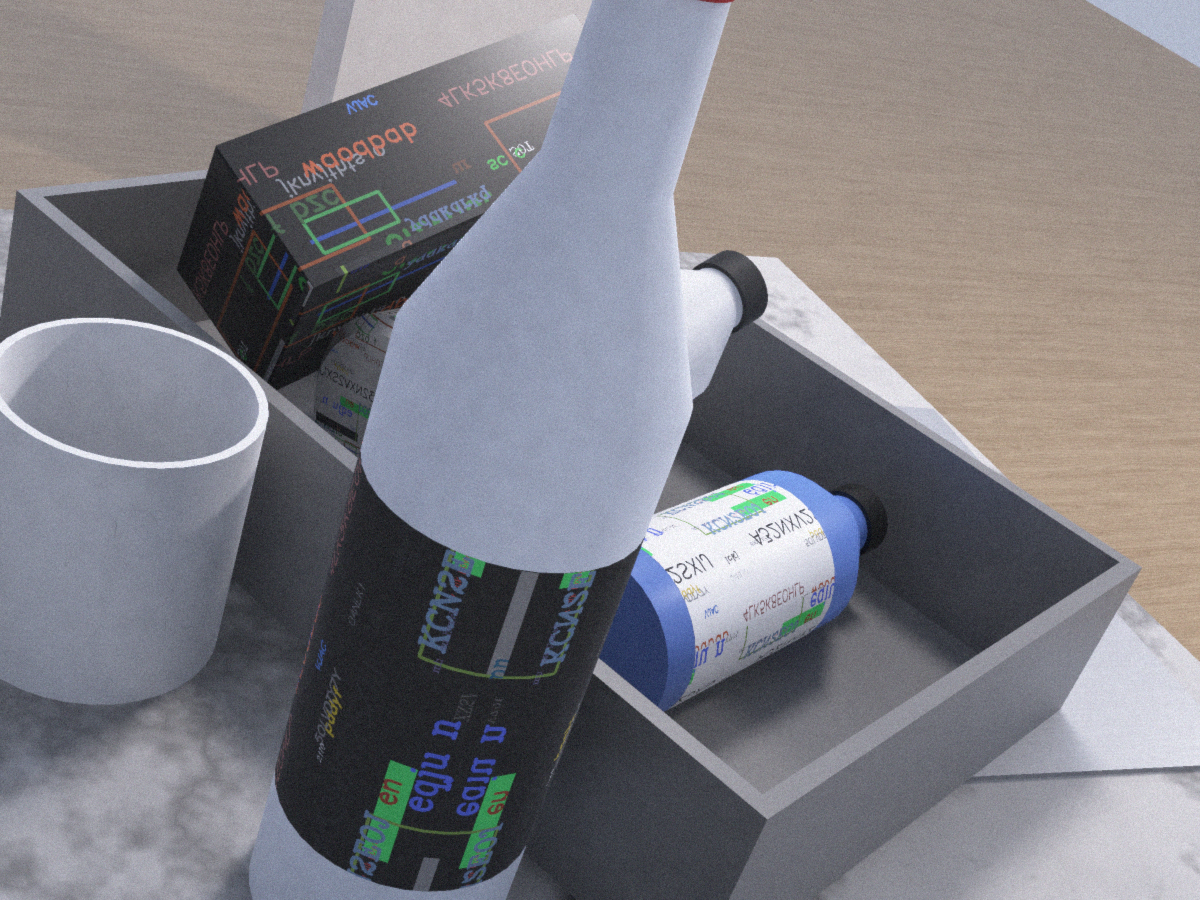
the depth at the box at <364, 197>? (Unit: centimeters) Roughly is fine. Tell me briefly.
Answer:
Roughly 59 cm.
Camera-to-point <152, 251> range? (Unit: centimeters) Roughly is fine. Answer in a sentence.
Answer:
The camera is 69 cm from point <152, 251>.
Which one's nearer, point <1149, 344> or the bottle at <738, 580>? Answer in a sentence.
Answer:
The bottle at <738, 580> is nearer.
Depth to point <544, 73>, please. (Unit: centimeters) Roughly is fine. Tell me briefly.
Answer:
Around 65 cm.
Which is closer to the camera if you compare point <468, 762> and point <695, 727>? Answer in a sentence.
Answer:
It's point <468, 762>.
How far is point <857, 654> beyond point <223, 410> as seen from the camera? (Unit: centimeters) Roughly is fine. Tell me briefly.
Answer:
12 cm.
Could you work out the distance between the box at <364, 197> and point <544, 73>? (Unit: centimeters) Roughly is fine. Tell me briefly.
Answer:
Straight line: 10 cm.
